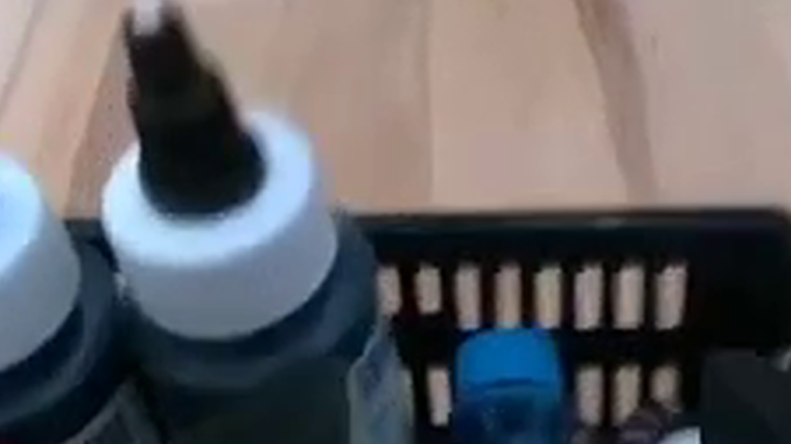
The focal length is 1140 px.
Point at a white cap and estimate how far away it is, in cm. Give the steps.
Position in the image: (222, 270)
Edge pixels: (120, 264), (322, 197)
Size in pixels = √((322 − 120)² + (264 − 197)²) = 213 px
Real size ≈ 2.6 cm
Distance from the camera = focal length × real size ÷ size in pixels = 1140 × 2.6 ÷ 213 = 13.9 cm
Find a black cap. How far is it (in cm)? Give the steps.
Position in the image: (197, 148)
Edge pixels: (137, 131), (225, 87)
Size in pixels = √((225 − 137)² + (131 − 87)²) = 98 px
Real size ≈ 1.1 cm
Distance from the camera = focal length × real size ÷ size in pixels = 1140 × 1.1 ÷ 98 = 12.8 cm
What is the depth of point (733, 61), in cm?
29.6
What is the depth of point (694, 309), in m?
0.19
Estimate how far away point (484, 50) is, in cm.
30.8
